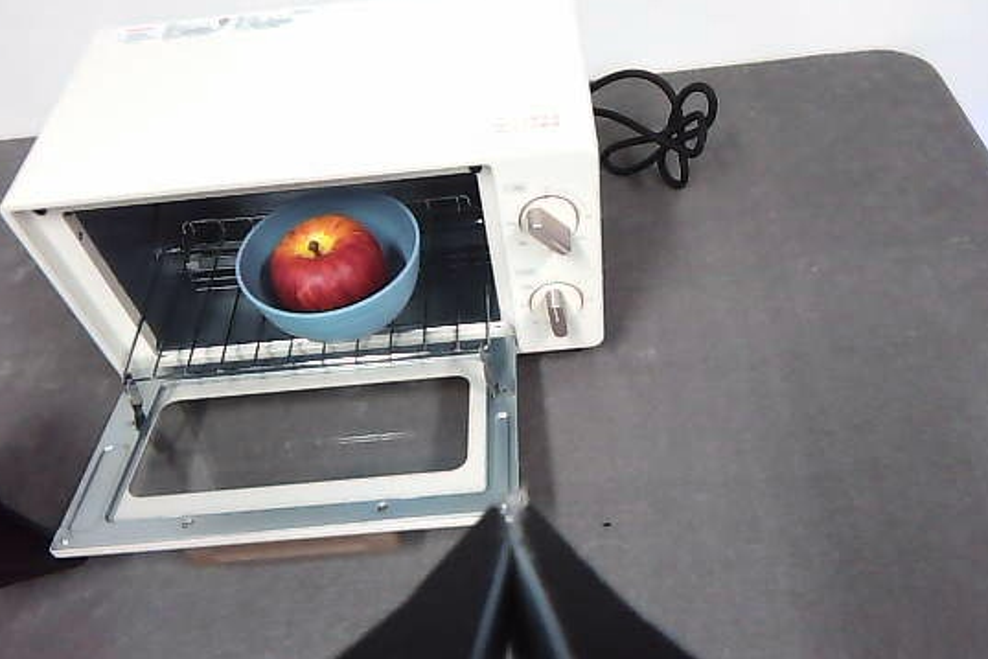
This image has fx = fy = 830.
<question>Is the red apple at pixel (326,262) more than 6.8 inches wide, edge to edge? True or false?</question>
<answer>false</answer>
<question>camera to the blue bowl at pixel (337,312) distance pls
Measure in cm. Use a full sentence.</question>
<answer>From the lens, the blue bowl at pixel (337,312) is about 50.5 centimeters away.</answer>
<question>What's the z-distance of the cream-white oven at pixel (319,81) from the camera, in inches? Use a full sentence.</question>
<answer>From the lens, the cream-white oven at pixel (319,81) is about 21.4 inches away.</answer>
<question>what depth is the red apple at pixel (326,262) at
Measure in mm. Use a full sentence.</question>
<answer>The camera is separated from the red apple at pixel (326,262) by 521 millimeters.</answer>
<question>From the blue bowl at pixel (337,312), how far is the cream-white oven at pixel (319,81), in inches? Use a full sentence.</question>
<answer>The cream-white oven at pixel (319,81) lies at a distance from the blue bowl at pixel (337,312) of about 6.2 inches.</answer>
